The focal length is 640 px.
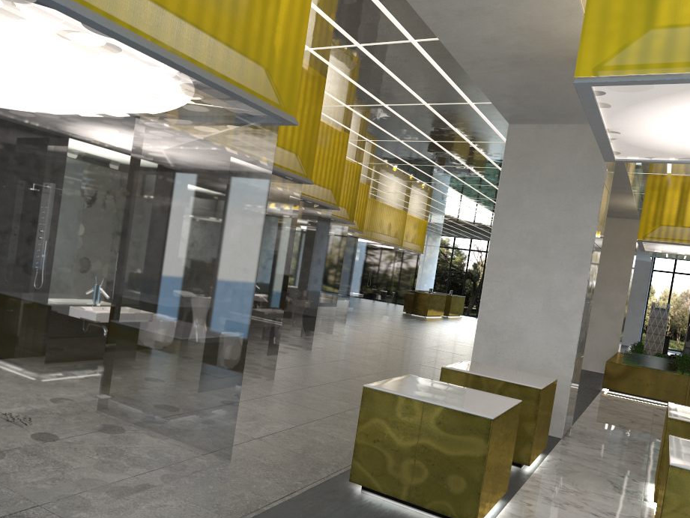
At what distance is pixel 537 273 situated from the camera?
1243 centimetres

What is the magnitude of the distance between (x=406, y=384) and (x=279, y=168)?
5175mm

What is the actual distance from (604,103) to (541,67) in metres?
3.16

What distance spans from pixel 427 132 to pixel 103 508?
43.3ft

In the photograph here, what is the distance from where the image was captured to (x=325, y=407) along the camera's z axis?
10.9 m

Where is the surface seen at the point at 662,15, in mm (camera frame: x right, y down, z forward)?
(2360, -1868, 5726)

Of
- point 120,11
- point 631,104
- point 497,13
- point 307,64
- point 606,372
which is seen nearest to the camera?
point 120,11

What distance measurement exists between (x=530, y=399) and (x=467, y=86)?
19.4 feet

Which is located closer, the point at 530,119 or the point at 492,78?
the point at 492,78

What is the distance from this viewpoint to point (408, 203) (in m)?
33.1

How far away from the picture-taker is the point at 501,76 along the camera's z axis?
9967mm

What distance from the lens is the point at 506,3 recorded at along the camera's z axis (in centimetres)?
745

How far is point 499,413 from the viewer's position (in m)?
6.85

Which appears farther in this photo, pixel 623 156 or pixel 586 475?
pixel 586 475

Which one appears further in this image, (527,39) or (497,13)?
(527,39)

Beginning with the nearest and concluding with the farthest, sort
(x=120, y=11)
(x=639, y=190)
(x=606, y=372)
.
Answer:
(x=120, y=11)
(x=606, y=372)
(x=639, y=190)

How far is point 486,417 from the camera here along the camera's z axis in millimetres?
6575

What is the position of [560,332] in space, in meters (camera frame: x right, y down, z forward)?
(3.56, 1.27, 12.23)

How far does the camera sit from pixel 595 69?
5.87 meters

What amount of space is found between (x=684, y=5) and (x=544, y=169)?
6.90 meters

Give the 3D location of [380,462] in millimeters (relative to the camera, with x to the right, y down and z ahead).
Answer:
(344, 2124, 6923)

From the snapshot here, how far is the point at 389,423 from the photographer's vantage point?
692cm

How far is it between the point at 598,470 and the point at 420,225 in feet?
102
